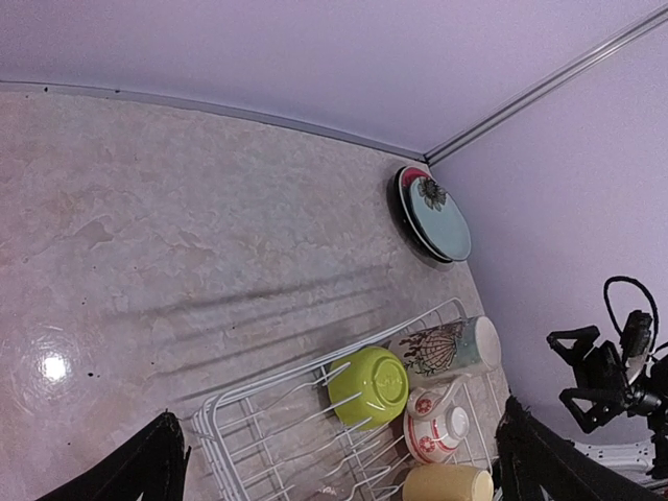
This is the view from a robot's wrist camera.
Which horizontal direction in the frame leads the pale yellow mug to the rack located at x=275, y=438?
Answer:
left
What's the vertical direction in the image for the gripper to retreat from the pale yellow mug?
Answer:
up
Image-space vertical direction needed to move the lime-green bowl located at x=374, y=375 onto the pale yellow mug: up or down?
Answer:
down
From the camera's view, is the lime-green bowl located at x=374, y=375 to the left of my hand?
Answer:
No.
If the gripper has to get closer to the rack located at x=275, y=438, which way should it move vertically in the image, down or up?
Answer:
down
